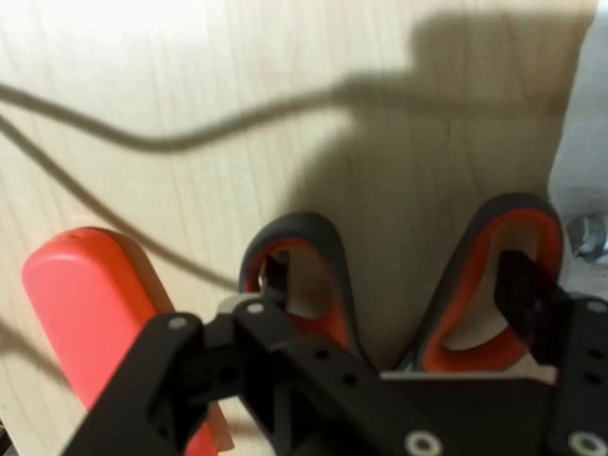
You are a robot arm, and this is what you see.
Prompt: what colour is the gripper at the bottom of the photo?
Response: the gripper is black.

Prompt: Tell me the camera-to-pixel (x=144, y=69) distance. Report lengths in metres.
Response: 0.147

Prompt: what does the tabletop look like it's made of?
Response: wood or wood-look laminate

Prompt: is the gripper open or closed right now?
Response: it's open, with its fingers spread apart.

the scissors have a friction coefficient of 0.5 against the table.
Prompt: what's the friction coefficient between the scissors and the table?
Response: the friction coefficient is 0.5.

